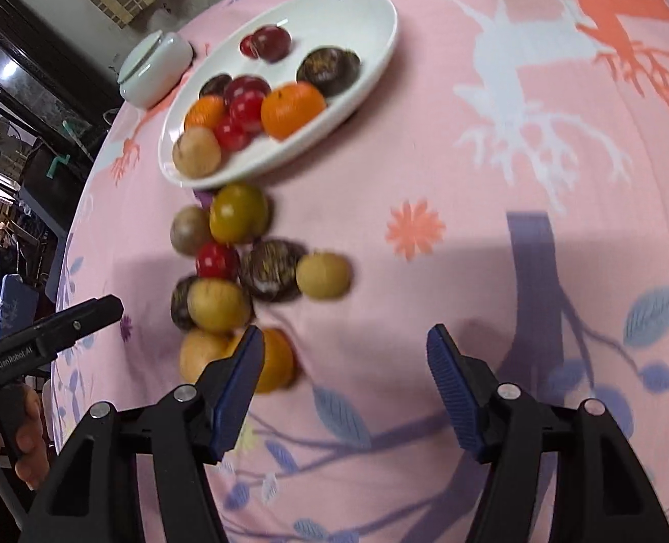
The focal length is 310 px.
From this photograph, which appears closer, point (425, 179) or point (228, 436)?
point (228, 436)

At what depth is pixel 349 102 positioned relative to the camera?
16.9cm

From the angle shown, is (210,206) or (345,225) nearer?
(345,225)

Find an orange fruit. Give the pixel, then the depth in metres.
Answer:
(275, 359), 0.157 metres

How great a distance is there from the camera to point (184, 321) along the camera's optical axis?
0.658 ft

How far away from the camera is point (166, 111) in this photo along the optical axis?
1.156 feet

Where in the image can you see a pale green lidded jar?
(153, 66)

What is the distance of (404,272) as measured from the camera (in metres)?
0.16

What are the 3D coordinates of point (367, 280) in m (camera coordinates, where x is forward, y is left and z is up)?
(0.169, -0.018, -0.005)

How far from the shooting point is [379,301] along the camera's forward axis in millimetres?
163

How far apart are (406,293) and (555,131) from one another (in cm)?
13.1

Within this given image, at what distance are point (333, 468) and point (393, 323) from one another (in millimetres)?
89

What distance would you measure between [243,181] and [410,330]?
142mm

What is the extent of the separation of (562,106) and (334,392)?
21.7 cm

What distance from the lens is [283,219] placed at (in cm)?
20.5

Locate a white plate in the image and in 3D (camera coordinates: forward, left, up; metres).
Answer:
(373,16), at (0.203, -0.031, 0.220)

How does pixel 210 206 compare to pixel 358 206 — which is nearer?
pixel 358 206

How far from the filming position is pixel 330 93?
0.664 ft

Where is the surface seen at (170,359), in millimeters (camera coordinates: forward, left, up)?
(225, 134, -73)

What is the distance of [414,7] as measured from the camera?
0.21 metres
